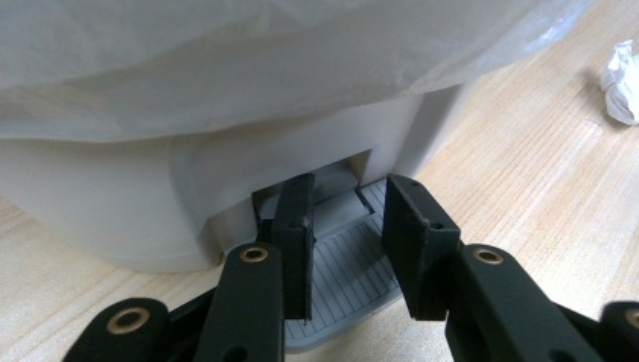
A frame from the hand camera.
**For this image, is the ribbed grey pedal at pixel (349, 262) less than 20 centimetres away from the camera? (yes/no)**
Yes

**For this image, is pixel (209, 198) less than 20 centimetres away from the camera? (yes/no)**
Yes

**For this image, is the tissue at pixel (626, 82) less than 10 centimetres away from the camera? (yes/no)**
No

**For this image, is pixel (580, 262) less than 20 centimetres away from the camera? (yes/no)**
Yes

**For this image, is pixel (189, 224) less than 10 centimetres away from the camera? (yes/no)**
Yes

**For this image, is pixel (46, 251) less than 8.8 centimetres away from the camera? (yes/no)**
No

